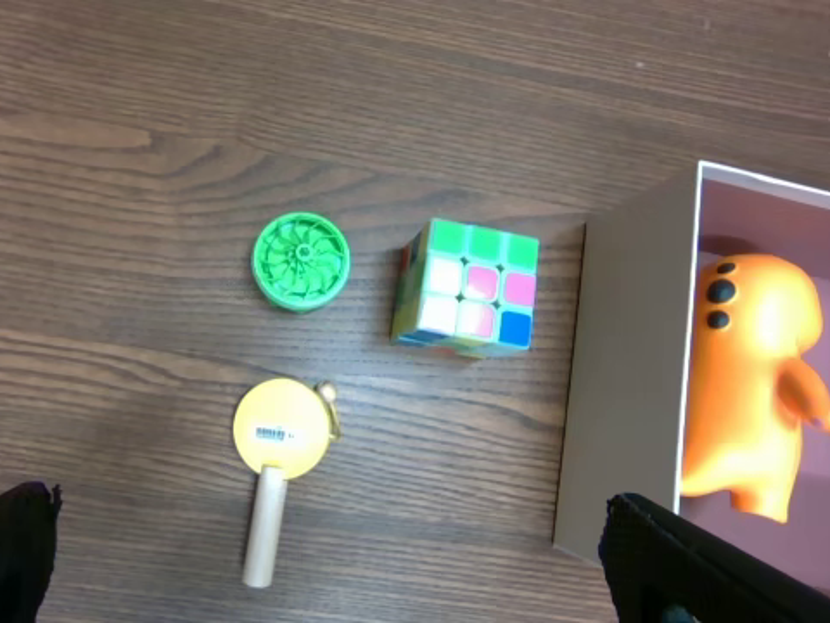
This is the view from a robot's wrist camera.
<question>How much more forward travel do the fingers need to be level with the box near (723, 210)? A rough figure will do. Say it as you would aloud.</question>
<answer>twenty-one centimetres</answer>
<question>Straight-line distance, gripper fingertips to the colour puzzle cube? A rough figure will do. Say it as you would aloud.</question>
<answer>eighteen centimetres</answer>
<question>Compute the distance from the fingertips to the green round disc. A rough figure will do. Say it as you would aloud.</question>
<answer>twenty-one centimetres</answer>
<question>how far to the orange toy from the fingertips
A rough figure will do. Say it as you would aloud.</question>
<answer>twenty-seven centimetres</answer>
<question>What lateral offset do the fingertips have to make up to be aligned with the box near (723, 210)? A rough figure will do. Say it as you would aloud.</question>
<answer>twenty centimetres to the right</answer>
